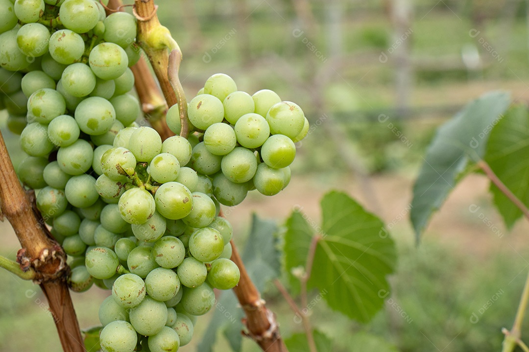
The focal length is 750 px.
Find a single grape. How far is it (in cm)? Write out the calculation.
Location: (149, 317)
Opposite edges: (135, 330), (163, 302)
Size in the image = sqrt((163 - 135)^2 + (330 - 302)^2) = 40 px
True size: about 1.2 cm
Depth = focal length * true size / size in the image = 750 * 1.2 / 40 = 22.5 cm
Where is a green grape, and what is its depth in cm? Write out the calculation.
Location: (94, 115)
Opposite edges: (74, 114), (115, 117)
Size in the image = sqrt((115 - 74)^2 + (117 - 114)^2) = 41 px
True size: about 1.4 cm
Depth = focal length * true size / size in the image = 750 * 1.4 / 41 = 25.6 cm
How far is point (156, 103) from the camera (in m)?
0.28
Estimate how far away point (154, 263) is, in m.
0.24
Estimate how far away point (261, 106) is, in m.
0.25
